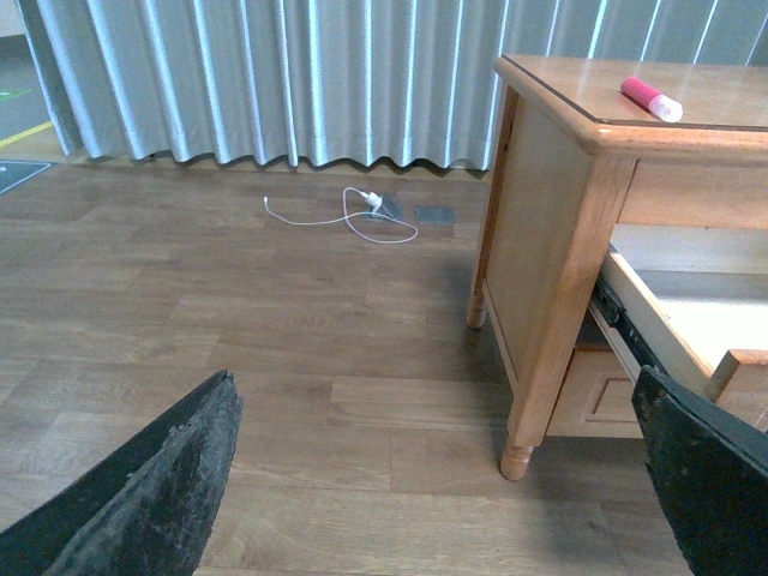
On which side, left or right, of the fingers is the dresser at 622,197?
Pretty sure it's right.
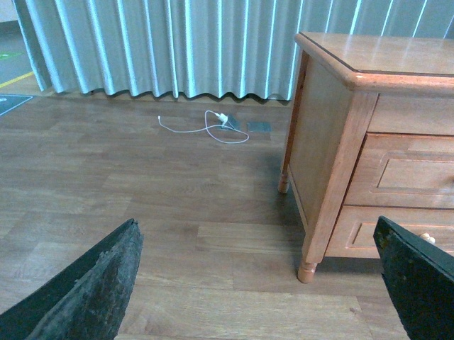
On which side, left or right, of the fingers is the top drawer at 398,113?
Pretty sure it's right.
